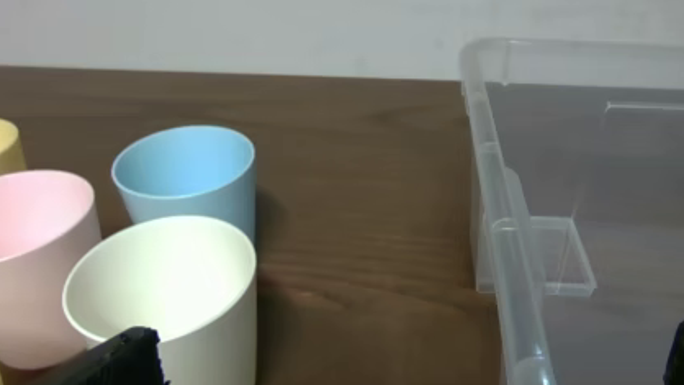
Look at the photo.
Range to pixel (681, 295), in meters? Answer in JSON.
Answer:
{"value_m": 0.314}
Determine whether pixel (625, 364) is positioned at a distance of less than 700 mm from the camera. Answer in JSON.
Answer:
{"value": true}
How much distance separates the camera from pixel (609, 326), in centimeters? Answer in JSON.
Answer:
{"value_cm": 29.9}
